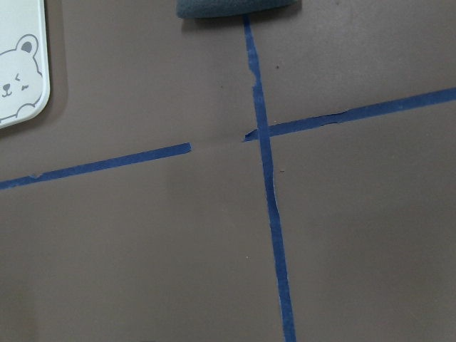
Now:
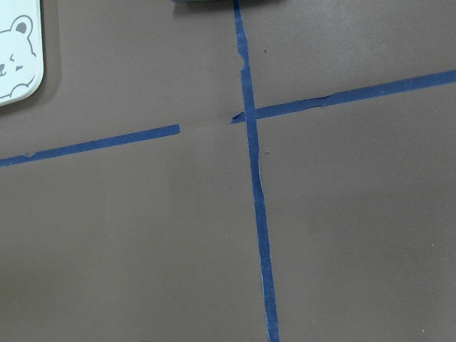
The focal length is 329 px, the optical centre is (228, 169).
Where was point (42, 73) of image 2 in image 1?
[48, 92]
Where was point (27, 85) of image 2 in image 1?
[33, 104]
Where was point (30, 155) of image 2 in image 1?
[37, 176]
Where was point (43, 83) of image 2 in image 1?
[50, 103]
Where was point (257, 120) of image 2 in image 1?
[270, 138]
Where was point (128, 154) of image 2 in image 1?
[138, 174]
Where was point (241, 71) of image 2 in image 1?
[253, 88]
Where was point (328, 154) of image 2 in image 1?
[346, 172]
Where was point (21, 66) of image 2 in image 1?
[27, 86]
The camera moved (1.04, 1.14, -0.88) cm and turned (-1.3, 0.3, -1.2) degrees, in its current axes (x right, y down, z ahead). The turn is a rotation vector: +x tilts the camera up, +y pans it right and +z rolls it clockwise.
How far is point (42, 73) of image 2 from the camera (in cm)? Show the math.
Same point in image 1: (48, 92)
Lens distortion: small
Without the rotation = (48, 92) rotated by (1.3, -0.3, 1.2) degrees = (46, 80)
Disparity in y = 80 − 73 = 7 px, too small to triangulate
Depth ≈ 38.4 cm
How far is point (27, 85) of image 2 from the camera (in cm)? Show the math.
Same point in image 1: (33, 104)
Lens distortion: small
Without the rotation = (33, 104) rotated by (1.3, -0.3, 1.2) degrees = (31, 92)
Disparity in y = 92 − 85 = 7 px, too small to triangulate
Depth ≈ 38.8 cm
